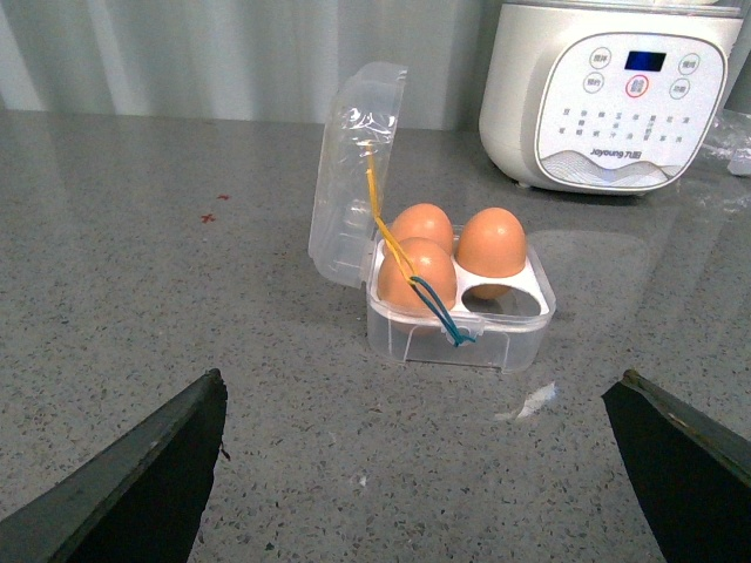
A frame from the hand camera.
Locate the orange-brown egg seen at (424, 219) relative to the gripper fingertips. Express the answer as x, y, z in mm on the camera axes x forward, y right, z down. (166, 19, -61)
